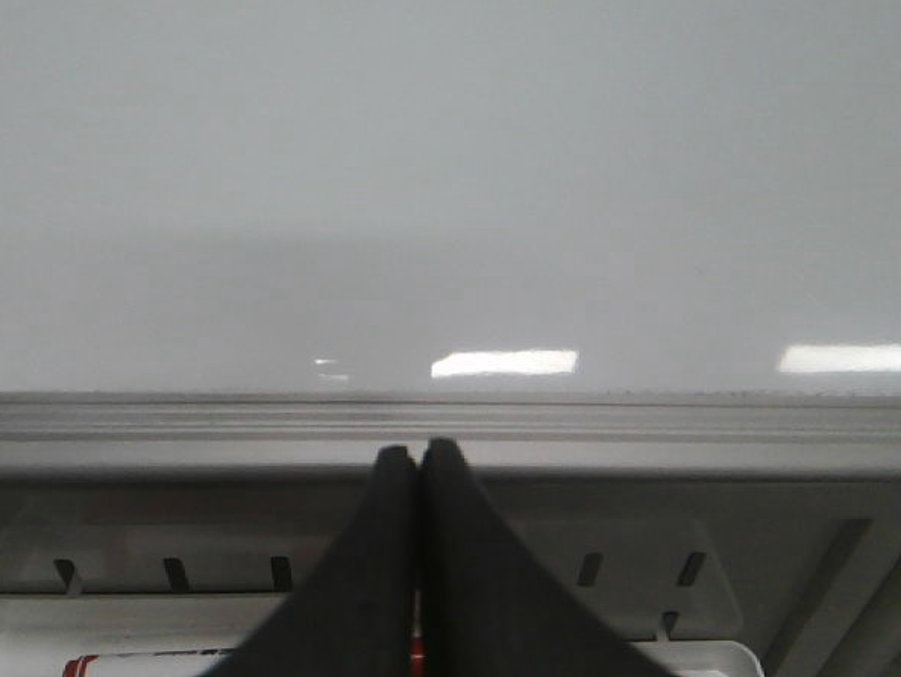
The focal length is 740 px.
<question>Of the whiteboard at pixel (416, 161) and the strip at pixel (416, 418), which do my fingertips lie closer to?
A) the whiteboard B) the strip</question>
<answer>B</answer>
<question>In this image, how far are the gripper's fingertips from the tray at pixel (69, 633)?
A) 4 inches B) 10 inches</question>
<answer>B</answer>
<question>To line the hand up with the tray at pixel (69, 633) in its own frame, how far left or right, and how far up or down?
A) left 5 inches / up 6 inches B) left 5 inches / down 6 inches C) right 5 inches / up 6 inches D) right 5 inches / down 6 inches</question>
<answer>B</answer>
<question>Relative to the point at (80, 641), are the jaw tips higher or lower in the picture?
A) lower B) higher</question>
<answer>B</answer>
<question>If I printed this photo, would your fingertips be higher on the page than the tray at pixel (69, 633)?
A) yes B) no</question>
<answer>A</answer>
